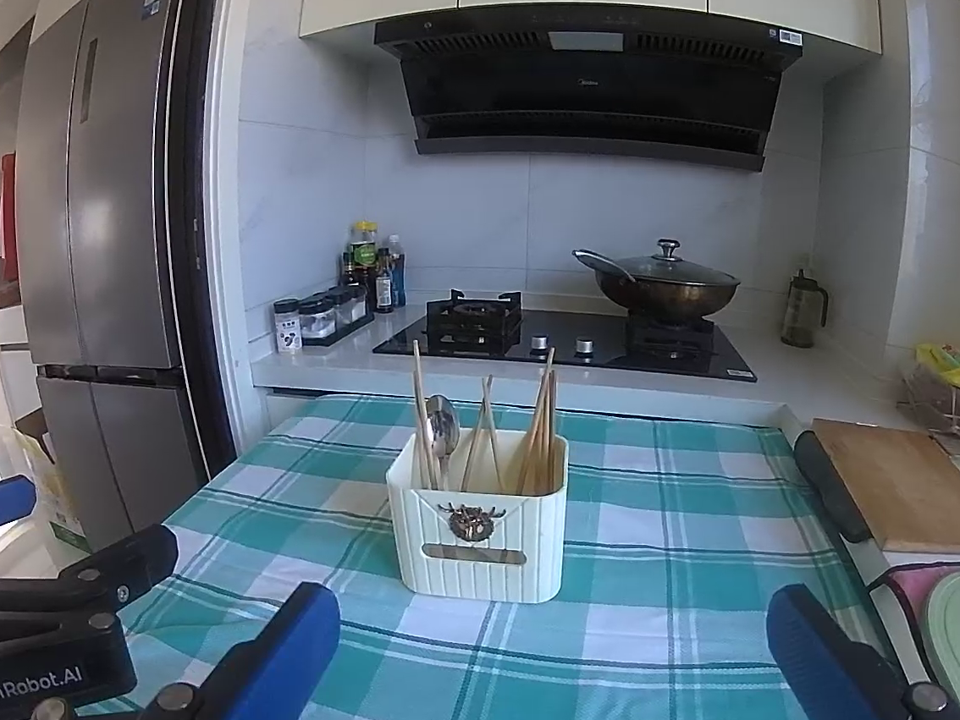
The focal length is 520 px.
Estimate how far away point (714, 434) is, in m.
0.839
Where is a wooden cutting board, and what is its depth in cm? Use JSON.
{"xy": [919, 504], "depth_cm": 51.0}
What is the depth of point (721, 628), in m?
0.460
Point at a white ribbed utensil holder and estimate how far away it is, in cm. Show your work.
Position in the image: (510, 554)
Endpoints: (392, 519), (564, 519)
Size in the image = 564 - 392 = 172 px
Actual size ≈ 15.8 cm
Depth = focal length * actual size / size in the image = 520 * 15.8 / 172 = 47.8 cm
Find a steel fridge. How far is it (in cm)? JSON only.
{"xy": [134, 451], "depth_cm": 103.7}
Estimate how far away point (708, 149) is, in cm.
110.4
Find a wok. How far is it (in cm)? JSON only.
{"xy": [665, 287], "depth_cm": 96.7}
